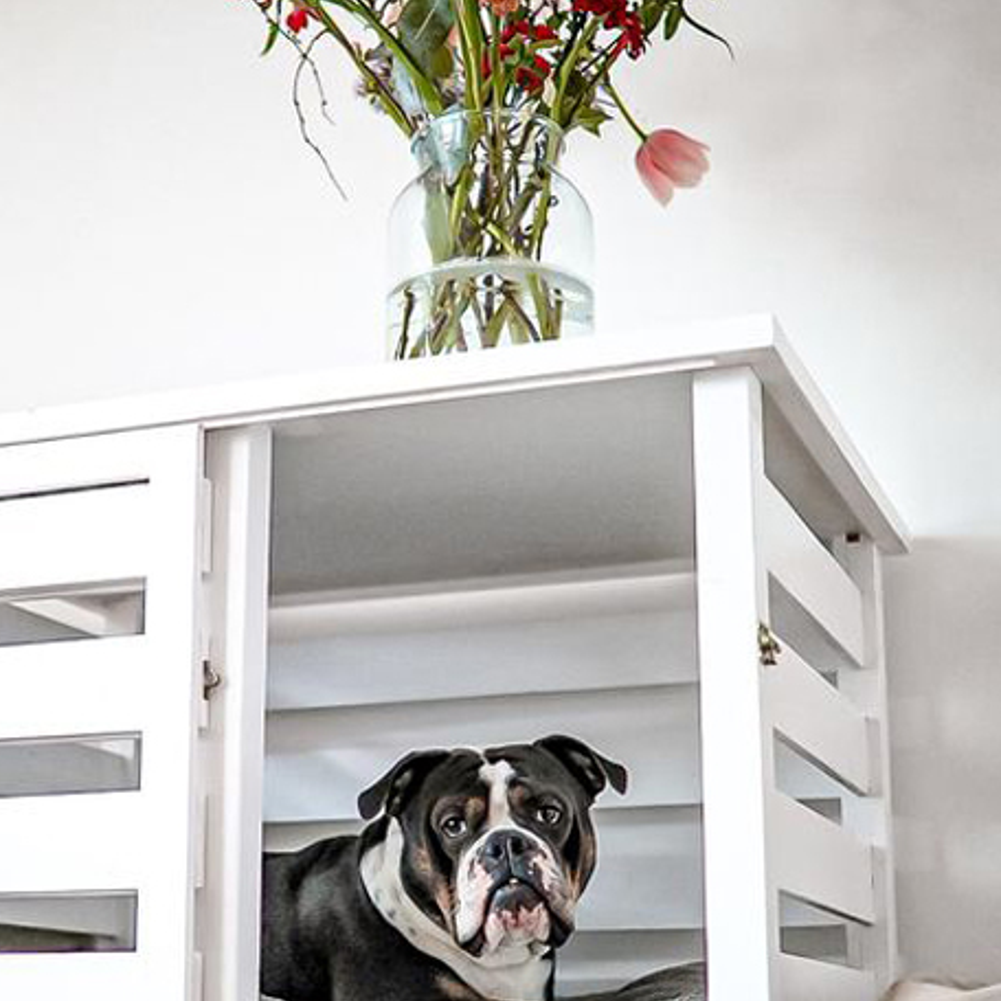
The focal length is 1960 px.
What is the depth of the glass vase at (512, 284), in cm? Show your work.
Endpoints: (461, 110), (461, 353)
Actual span ≈ 20.4 cm
Span in pixels = 353 - 110 = 243 px
Distance = focal length * actual span / span in pixels = 1960 * 20.4 / 243 = 164.5 cm
